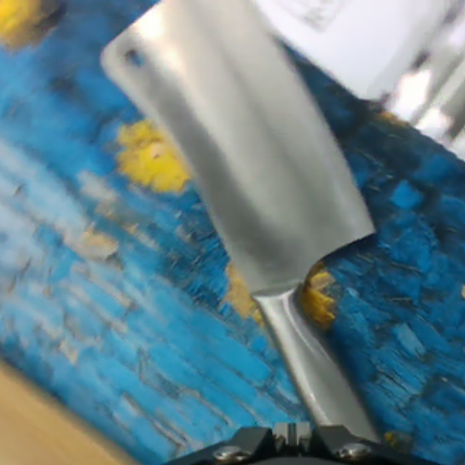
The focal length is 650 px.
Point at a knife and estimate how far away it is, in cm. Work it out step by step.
Pixel: (196, 63)
Endpoints: (225, 247), (350, 173)
Size in pixels = sqrt((350 - 225)^2 + (247 - 173)^2) = 145 px
Physical size ≈ 8.1 cm
Depth = focal length * physical size / size in pixels = 650 * 8.1 / 145 = 36.3 cm
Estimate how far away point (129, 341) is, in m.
0.371
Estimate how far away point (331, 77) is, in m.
0.368
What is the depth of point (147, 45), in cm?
36.4
